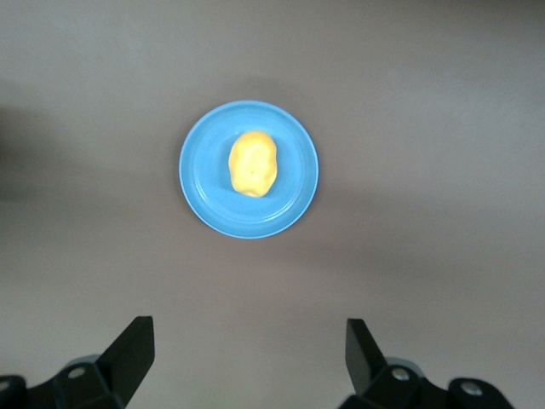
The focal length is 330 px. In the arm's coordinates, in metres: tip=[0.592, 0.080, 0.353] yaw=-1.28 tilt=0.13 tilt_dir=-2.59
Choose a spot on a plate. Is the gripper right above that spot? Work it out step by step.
Plate: at (204, 186)
Going straight down, the gripper lands at: (257, 196)
Offset right in the image ≈ -0.078 m
Offset up in the image ≈ 0.011 m
Image right, in the arm's axes = (cos(yaw), sin(yaw)) = (cos(-1.28), sin(-1.28)) = (0.287, -0.958)
Image up, in the arm's axes = (-sin(yaw), cos(yaw)) = (0.958, 0.287)
Move = offset right × image right + offset up × image up = -0.078 × (0.287, -0.958) + 0.011 × (0.958, 0.287) = (-0.012, 0.078) m
Target = tip + move = (0.592, 0.080) + (-0.012, 0.078) = (0.580, 0.158) m
Distance to move = √((-0.012)² + 0.078²) = 0.079 m
Lined up (within 0.02 m)? 0.079 ≥ 0.02, so no
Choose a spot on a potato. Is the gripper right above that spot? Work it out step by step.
Potato: at (253, 164)
Going straight down, the gripper lands at: (257, 196)
Offset right in the image ≈ -0.005 m
Offset up in the image ≈ 0.047 m
Image right, in the arm's axes = (cos(yaw), sin(yaw)) = (cos(-1.28), sin(-1.28)) = (0.287, -0.958)
Image up, in the arm's axes = (-sin(yaw), cos(yaw)) = (0.958, 0.287)
Move = offset right × image right + offset up × image up = -0.005 × (0.287, -0.958) + 0.047 × (0.958, 0.287) = (0.044, 0.018) m
Target = tip + move = (0.592, 0.080) + (0.044, 0.018) = (0.636, 0.098) m
Distance to move = √(0.044² + 0.018²) = 0.048 m
Lined up (within 0.02 m)? 0.048 ≥ 0.02, so no
